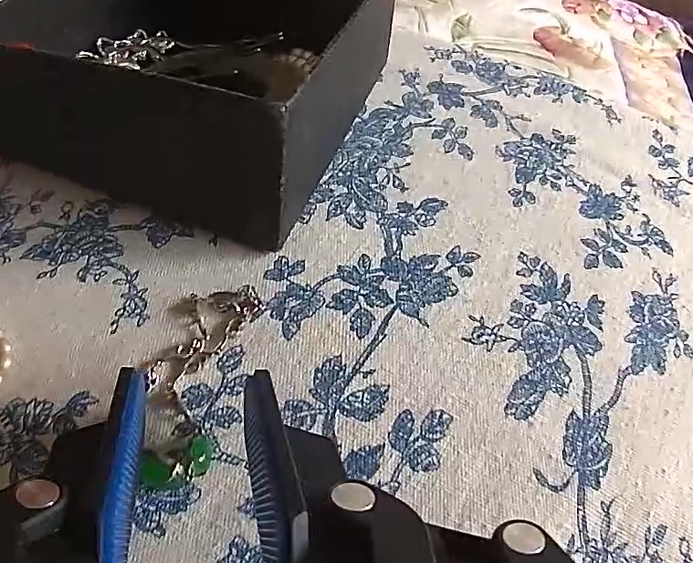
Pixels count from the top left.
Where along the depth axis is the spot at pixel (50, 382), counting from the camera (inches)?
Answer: Approximately 5.4 in
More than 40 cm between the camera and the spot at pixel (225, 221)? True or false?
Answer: False
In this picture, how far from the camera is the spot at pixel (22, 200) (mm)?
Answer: Approximately 175 mm
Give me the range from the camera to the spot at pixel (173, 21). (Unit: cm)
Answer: Approximately 24.4 cm
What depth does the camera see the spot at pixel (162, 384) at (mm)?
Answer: Approximately 143 mm
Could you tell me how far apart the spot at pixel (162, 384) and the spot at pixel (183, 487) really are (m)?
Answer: Approximately 0.030 m
